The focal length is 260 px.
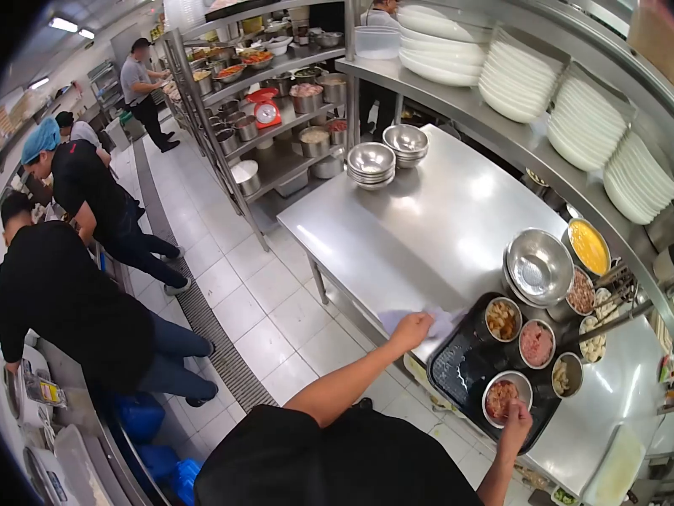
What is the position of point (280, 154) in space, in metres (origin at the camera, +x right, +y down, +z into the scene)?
(-0.381, -0.654, 1.617)

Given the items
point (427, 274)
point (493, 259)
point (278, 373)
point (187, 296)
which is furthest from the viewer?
point (187, 296)

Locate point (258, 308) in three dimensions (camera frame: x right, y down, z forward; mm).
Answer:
(-515, 353, 1616)

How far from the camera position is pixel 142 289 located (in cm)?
168.8

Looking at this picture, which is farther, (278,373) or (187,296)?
(187,296)

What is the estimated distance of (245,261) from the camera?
1782 mm

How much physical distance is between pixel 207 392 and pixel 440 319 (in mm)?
1464

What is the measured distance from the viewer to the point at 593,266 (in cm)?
56.8

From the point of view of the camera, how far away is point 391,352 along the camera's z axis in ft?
1.65

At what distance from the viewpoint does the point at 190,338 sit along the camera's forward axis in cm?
129.0

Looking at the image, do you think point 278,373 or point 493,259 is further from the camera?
point 278,373

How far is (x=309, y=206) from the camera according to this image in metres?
0.94

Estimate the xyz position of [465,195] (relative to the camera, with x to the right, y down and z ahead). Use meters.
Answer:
(0.538, -0.246, 0.983)

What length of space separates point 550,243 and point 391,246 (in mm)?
539

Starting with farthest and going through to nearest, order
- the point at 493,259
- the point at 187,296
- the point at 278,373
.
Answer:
the point at 187,296
the point at 278,373
the point at 493,259

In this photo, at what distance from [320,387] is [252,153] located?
5.390ft

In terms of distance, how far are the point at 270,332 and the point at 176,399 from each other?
83.0cm

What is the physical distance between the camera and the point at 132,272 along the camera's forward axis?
6.100 ft

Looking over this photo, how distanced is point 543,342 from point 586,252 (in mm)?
429

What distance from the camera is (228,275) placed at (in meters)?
1.75

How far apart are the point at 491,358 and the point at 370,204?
670 millimetres

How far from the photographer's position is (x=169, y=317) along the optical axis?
61.67 inches
